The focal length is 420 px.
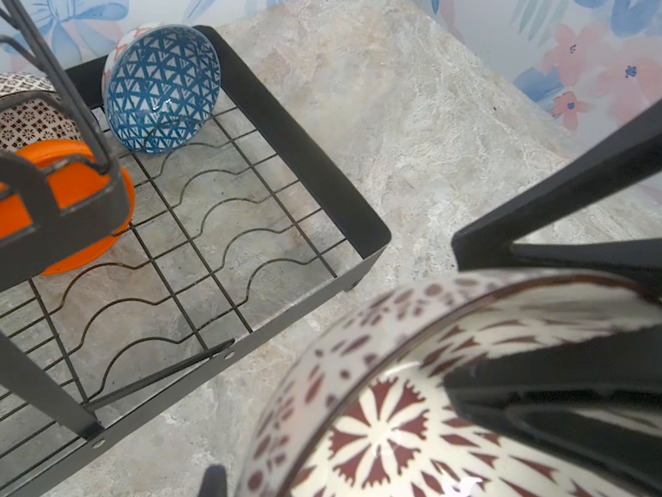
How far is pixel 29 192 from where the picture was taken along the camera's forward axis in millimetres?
81

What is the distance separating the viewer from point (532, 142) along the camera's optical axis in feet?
1.839

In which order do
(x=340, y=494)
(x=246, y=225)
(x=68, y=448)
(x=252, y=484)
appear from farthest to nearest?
(x=246, y=225), (x=68, y=448), (x=340, y=494), (x=252, y=484)

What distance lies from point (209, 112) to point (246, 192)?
0.087m

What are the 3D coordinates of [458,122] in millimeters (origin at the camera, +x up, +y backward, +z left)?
(140, -545, -144)

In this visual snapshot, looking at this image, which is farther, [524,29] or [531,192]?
[524,29]

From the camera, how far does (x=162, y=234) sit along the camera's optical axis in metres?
0.363

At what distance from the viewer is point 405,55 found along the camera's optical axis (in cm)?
58.1

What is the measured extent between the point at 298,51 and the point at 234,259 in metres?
0.292

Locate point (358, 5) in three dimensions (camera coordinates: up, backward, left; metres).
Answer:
(0.317, -0.610, -0.032)

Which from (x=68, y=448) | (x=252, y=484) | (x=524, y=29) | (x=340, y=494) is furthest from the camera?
(x=524, y=29)

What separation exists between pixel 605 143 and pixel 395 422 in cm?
8.6

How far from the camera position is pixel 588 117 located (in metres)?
0.626

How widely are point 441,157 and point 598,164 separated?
0.403 metres

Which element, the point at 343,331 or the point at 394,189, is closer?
the point at 343,331

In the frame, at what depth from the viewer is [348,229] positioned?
15.22 inches

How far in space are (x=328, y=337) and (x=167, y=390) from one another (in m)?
0.207

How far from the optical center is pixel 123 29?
430 mm

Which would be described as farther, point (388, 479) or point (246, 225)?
point (246, 225)

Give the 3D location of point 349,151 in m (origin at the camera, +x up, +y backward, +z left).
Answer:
(0.099, -0.478, -0.015)

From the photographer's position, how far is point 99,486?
0.884ft

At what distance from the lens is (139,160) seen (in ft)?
1.199
